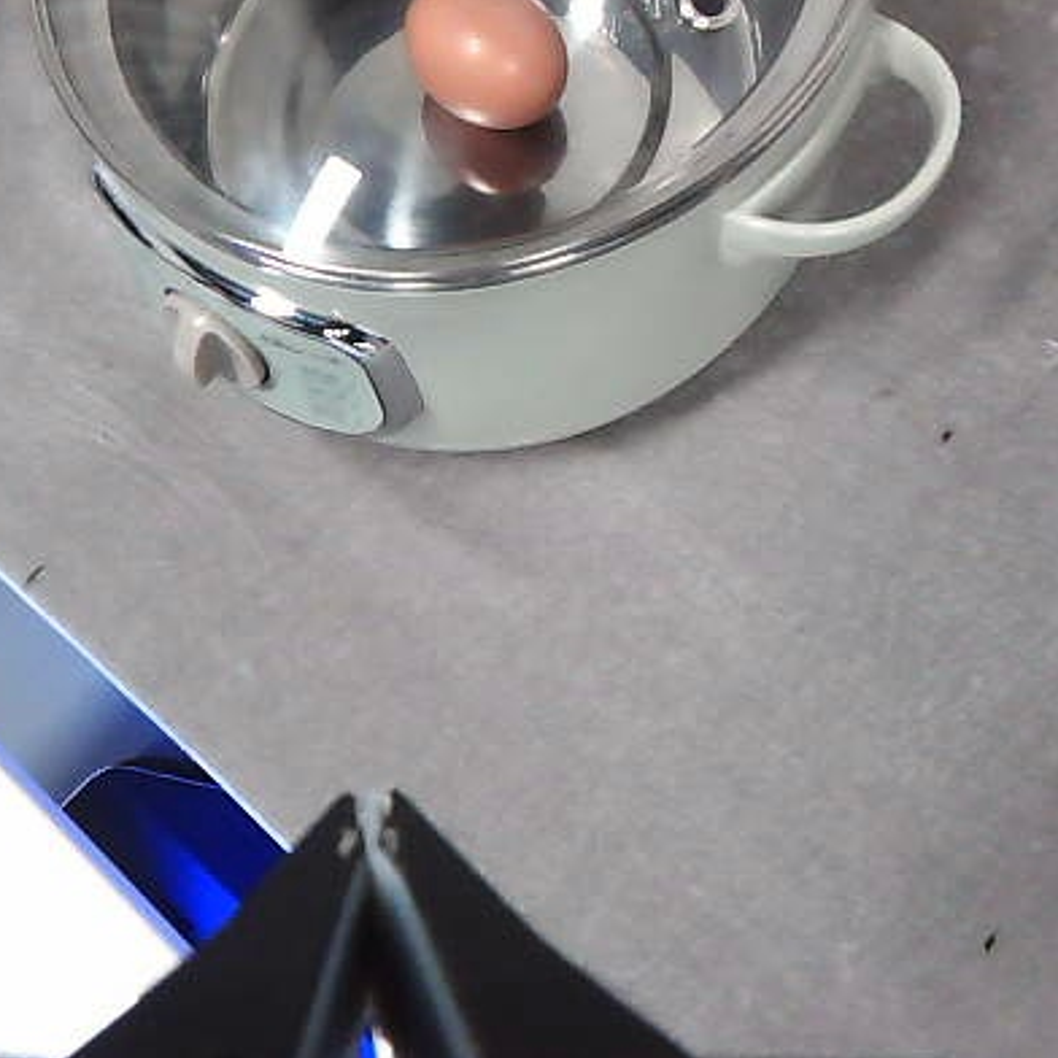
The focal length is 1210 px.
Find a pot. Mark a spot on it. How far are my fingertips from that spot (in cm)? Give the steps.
Where the fingertips would meet: at (371, 824), depth ≈ 13.4 cm
Pot: at (395, 271), depth ≈ 31.8 cm
Forward = object depth − fingertip depth = 31.8 − 13.4 = 18.4 cm
Right of the fingertips ≈ 0.6 cm
Down from the fingertips ≈ -10.9 cm
Total distance = √(forward² + right² + down²) = √(18.4² + 0.6² + (-10.9)²) = 21.4 cm
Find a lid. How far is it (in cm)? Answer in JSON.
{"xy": [233, 79], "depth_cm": 44.5}
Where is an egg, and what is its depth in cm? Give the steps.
Pixel: (487, 47)
Edges: (408, 51), (565, 51)
Apparent span = 565 − 408 = 157 px
Real span ≈ 5.1 cm
Depth = focal length × real span ÷ apparent span = 1210 × 5.1 ÷ 157 = 39.3 cm
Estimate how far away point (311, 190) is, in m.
0.432
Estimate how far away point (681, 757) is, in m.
0.406
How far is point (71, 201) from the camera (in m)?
0.502
